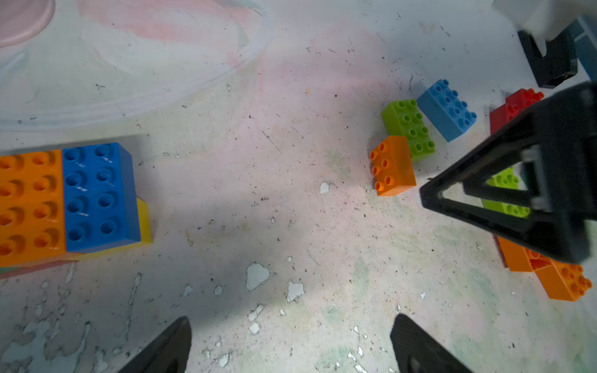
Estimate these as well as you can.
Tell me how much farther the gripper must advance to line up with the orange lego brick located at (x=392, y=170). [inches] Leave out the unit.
4.7
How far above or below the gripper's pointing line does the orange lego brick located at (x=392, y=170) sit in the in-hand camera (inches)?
up 0.9
